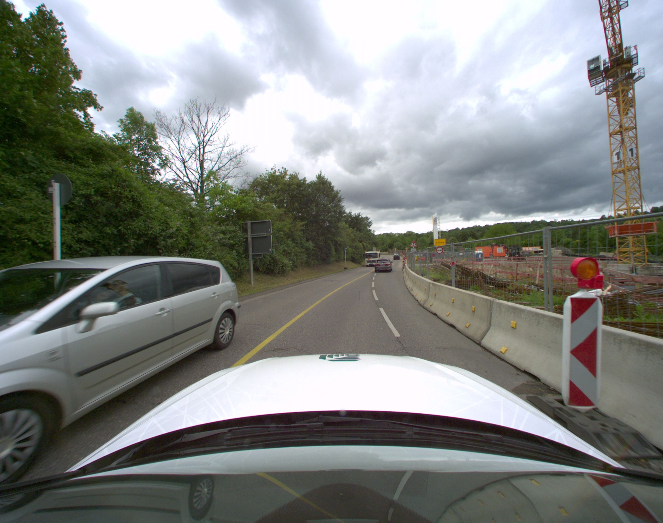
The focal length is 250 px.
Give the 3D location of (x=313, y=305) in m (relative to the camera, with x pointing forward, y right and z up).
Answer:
(8.33, -0.76, -1.52)

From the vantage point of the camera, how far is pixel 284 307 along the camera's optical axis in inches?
315

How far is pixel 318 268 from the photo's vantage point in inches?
1048

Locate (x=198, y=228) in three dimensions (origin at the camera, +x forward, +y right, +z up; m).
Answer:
(10.01, -5.57, 1.25)

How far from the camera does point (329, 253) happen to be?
29665 mm

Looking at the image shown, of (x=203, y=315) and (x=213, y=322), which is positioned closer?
(x=203, y=315)

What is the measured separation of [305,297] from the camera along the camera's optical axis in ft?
33.2

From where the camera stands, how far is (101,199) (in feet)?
20.4

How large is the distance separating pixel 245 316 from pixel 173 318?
6.46 ft

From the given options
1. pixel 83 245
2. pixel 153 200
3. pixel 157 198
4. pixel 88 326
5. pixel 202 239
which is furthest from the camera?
pixel 202 239

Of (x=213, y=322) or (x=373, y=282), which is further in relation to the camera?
(x=373, y=282)

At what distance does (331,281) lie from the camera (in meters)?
17.0

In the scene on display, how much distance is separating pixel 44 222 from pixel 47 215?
0.25m

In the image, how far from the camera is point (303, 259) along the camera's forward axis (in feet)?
75.9

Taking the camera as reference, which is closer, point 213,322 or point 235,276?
point 213,322

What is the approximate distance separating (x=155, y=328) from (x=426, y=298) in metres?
7.20

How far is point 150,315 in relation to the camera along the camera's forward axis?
283 centimetres

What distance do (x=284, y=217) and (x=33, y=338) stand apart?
2383cm

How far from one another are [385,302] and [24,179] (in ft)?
32.8

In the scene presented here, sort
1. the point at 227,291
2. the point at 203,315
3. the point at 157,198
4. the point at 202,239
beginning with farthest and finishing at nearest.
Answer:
the point at 202,239 > the point at 157,198 > the point at 227,291 > the point at 203,315

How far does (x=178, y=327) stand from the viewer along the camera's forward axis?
10.5 ft

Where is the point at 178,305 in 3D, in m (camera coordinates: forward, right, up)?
(3.25, -2.07, -0.59)

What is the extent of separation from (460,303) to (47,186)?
9.90 metres
